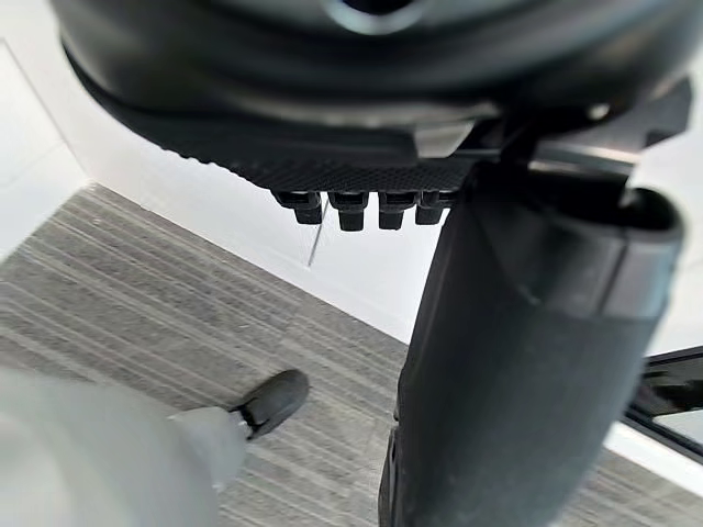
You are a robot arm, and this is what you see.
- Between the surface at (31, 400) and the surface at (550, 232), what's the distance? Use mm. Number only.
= 282
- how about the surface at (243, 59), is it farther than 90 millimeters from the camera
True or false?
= false
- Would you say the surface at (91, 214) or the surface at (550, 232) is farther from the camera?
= surface at (91, 214)
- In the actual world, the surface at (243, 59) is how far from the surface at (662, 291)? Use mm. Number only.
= 61
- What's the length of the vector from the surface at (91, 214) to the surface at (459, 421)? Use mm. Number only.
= 796
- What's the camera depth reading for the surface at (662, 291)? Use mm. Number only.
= 40
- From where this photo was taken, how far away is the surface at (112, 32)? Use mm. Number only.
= 42
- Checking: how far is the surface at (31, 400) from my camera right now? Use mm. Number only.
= 192
